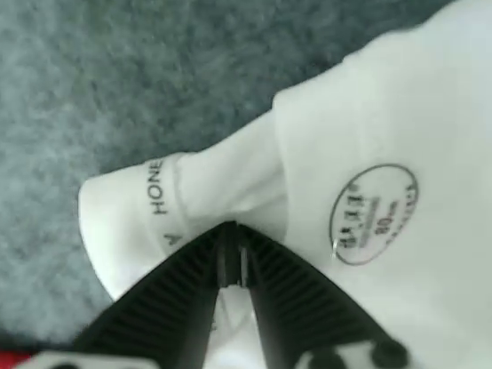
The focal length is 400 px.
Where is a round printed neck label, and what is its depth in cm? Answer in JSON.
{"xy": [353, 233], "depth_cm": 11.3}
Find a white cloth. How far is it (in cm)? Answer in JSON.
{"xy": [393, 166], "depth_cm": 10.5}
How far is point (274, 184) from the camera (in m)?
0.108
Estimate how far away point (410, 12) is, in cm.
9.7
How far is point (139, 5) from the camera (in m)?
0.095
